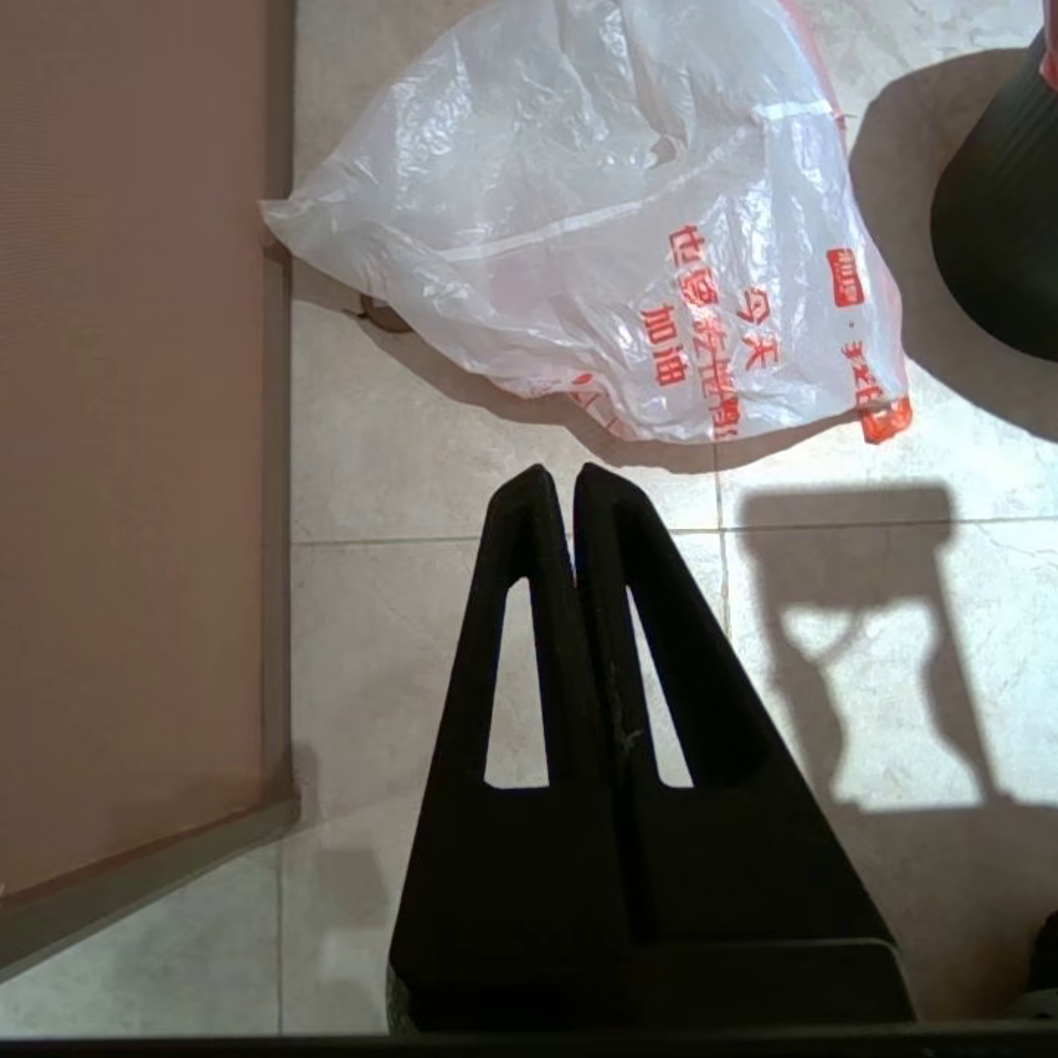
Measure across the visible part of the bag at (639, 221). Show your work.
Physical span ≈ 37.9 cm
Opposite edges: (266, 221), (861, 221)
Span in pixels = 861 − 266 = 595 px
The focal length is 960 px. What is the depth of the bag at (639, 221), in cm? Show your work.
Depth = focal length × physical span / span in pixels = 960 × 37.9 / 595 = 61.1 cm
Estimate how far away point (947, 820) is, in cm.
63.1
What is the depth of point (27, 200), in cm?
37.3
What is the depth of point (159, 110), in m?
0.497
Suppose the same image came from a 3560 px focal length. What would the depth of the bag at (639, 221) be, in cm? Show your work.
Depth = focal length × physical span / span in pixels = 3560 × 37.9 / 595 = 226.8 cm
